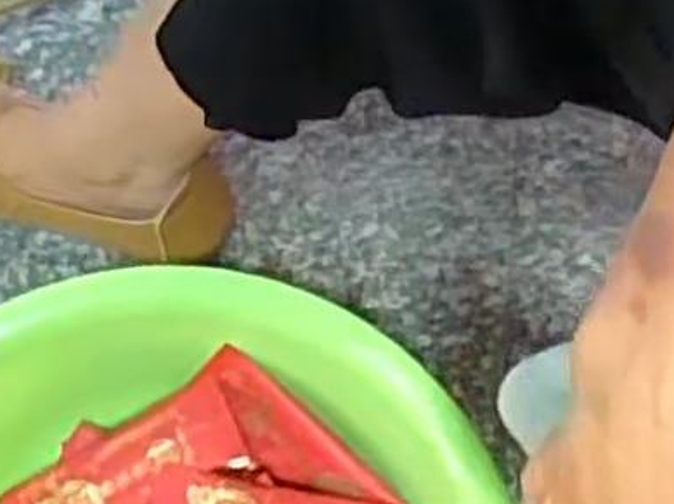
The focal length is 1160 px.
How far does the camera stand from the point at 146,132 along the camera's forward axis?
0.562 metres

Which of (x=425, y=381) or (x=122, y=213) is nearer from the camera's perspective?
(x=425, y=381)

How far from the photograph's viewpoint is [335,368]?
0.566 metres

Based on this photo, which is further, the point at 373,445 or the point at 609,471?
the point at 373,445

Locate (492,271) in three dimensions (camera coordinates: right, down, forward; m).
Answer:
(0.089, 0.011, 0.658)

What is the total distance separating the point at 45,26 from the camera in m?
0.707

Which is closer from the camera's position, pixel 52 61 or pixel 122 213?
pixel 122 213

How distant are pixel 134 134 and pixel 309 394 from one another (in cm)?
15.5

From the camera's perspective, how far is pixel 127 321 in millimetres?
568

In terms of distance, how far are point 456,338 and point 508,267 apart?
0.168ft

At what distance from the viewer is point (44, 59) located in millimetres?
704

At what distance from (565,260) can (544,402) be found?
0.251 meters

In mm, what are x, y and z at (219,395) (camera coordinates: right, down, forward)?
(-60, 73, 592)

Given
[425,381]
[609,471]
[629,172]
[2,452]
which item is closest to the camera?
[609,471]

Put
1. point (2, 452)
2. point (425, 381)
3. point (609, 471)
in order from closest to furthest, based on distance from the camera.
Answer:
point (609, 471), point (425, 381), point (2, 452)

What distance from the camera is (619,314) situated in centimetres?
28.9

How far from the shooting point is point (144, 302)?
0.562 metres

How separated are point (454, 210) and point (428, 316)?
0.064 metres

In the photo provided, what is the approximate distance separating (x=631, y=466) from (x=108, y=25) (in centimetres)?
51.4

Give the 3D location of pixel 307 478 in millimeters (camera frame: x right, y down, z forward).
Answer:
(-15, 116, 592)

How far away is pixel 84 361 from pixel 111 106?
0.421 ft

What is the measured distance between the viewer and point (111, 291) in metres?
0.559

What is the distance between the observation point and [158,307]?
0.563 m
